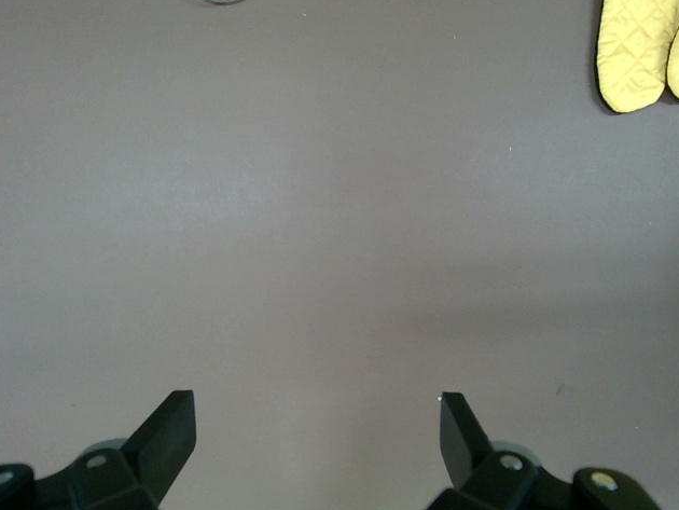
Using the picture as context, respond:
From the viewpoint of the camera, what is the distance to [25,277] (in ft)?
2.101

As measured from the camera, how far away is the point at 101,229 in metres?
0.633

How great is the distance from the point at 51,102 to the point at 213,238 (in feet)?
1.019

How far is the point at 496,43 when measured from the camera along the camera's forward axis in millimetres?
603

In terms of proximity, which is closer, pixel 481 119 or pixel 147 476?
pixel 147 476

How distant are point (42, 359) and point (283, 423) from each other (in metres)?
0.390

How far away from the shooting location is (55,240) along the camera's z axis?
25.01 inches

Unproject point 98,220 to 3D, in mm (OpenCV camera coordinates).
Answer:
(-364, -52, 632)

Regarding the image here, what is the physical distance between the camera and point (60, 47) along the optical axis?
0.613 metres

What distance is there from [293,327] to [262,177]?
0.231 metres

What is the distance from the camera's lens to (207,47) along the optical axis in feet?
2.001

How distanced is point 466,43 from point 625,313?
47.4 cm

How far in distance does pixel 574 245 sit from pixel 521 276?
0.094 m

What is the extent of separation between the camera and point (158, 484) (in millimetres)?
124

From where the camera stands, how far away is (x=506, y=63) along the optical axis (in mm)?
605

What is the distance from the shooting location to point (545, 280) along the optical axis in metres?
0.630

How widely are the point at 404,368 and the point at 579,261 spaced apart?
31.2 cm

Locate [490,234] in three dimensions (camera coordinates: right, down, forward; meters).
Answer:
(0.228, -0.031, 0.626)

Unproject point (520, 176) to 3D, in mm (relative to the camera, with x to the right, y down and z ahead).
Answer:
(269, -117, 618)

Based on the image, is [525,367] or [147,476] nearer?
[147,476]

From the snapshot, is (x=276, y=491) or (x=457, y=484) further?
(x=276, y=491)
